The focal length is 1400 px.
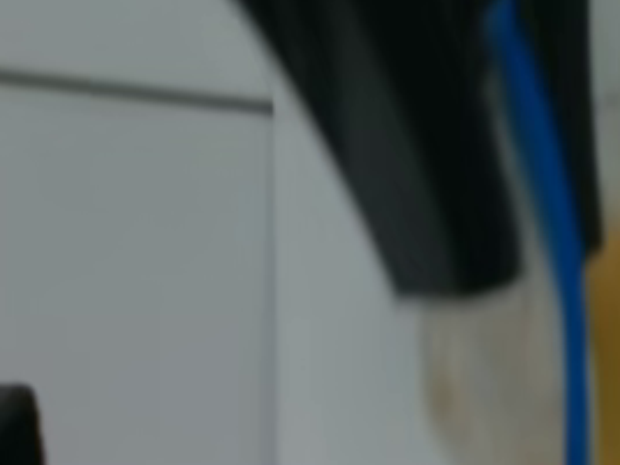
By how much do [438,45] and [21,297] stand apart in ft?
1.520

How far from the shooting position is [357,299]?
563 mm

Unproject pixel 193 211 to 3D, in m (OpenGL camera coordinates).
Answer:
(-0.051, 0.009, -0.622)

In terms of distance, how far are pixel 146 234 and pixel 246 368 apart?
71 millimetres

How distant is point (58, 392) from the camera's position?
576mm

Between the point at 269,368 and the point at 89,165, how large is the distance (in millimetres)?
117

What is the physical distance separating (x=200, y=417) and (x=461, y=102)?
46.9cm

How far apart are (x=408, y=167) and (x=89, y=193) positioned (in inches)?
18.48

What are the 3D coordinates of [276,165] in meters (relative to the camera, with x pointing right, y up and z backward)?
(-0.015, 0.030, -0.640)

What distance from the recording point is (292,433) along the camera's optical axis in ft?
2.018

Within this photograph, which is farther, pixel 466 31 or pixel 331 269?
pixel 331 269

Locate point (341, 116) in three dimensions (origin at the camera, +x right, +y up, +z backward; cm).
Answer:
(0.3, 1.2, -14.9)

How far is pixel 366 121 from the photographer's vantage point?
0.478ft

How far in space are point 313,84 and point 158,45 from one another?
0.482 metres

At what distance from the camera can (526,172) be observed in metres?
0.150

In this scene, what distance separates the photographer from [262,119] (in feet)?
2.090

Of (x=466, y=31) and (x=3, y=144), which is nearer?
(x=466, y=31)

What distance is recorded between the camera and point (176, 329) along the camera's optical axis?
0.604m

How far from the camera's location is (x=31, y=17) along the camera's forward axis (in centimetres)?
60.2

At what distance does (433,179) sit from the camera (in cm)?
14.4
